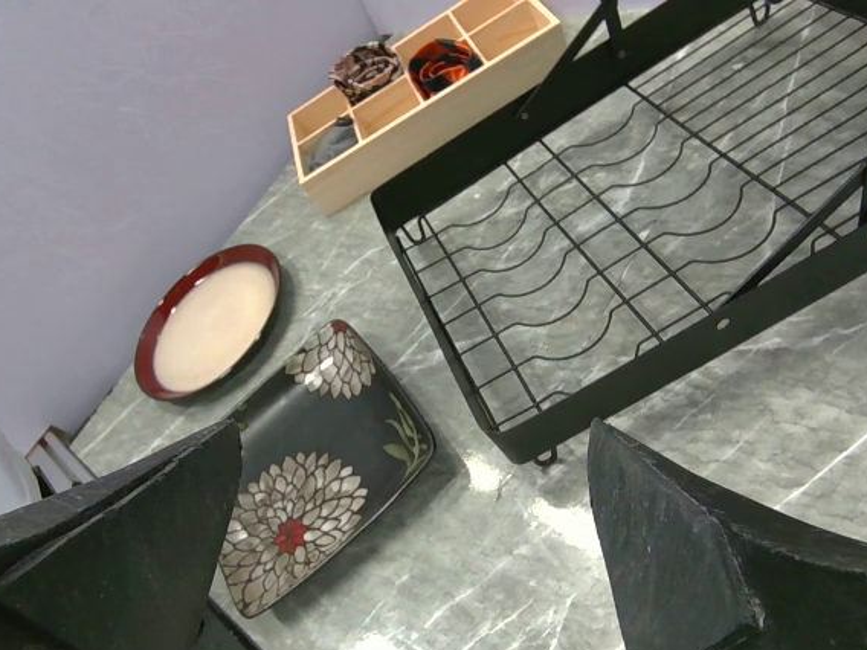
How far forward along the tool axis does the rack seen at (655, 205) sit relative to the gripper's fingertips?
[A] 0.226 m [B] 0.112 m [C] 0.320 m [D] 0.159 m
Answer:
[C] 0.320 m
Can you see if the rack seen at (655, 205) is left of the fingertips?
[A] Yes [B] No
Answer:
[B] No
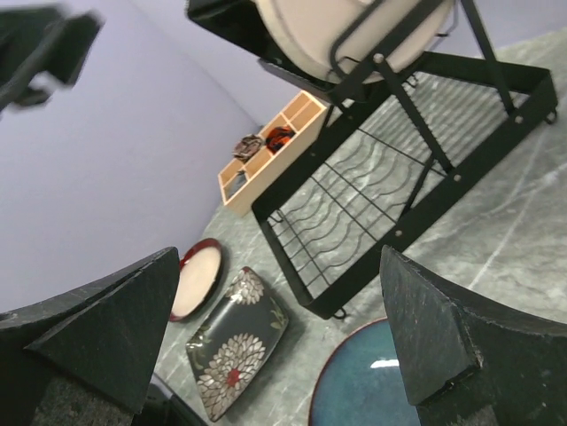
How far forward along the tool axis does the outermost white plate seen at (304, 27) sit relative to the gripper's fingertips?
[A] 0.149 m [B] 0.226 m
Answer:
[B] 0.226 m
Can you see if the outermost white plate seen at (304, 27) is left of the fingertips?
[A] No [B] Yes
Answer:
[A] No
